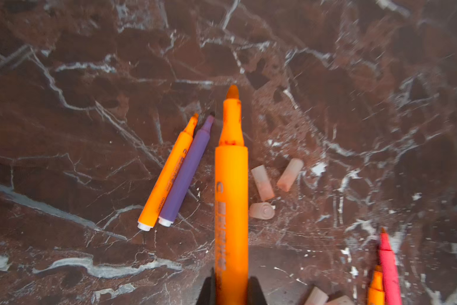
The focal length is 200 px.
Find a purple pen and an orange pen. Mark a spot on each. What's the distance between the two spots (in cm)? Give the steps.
Purple pen: pixel (186, 171), depth: about 20.3 cm
Orange pen: pixel (231, 214), depth: about 8.5 cm
Difference across the image: about 5.0 cm
Depth difference = 20.3 - 8.5 = 11.8 cm
Straight-line distance = sqrt(difference across the image^2 + depth difference^2) = sqrt(5.0^2 + 11.8^2) = 12.8 cm
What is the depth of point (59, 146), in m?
0.192
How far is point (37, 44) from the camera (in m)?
0.200
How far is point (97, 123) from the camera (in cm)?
20.2
